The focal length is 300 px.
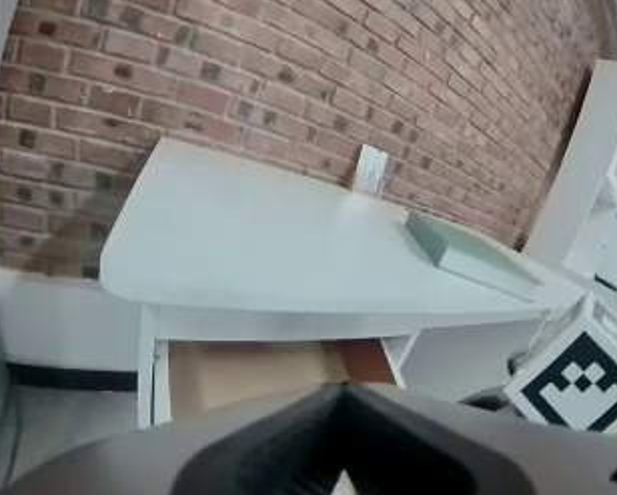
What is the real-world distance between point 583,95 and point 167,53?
2.04m

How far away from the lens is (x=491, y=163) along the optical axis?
43.32 inches

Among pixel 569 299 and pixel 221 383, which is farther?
pixel 569 299

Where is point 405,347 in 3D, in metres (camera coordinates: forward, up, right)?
(0.389, -0.138, 0.131)

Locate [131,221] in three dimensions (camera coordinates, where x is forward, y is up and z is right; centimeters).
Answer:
(20.8, 1.9, -13.1)

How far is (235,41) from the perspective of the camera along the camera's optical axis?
58.9cm

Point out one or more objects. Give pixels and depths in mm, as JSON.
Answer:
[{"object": "drawer", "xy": [267, 375], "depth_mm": 405}, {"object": "teal book", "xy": [471, 251], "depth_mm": 382}, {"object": "desk", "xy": [279, 251], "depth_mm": 256}]

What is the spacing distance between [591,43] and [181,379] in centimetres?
228.7

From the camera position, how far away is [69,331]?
679 millimetres

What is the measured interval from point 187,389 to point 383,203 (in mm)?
668

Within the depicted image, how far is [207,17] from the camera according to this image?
0.54 metres

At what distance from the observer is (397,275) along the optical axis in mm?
297

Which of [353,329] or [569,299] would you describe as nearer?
[353,329]

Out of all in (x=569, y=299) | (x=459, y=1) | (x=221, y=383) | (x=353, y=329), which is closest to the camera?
(x=353, y=329)

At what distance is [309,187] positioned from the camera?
63.9 cm

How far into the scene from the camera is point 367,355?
0.43m

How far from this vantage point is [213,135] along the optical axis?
668 millimetres

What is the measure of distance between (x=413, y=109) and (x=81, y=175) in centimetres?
90.6
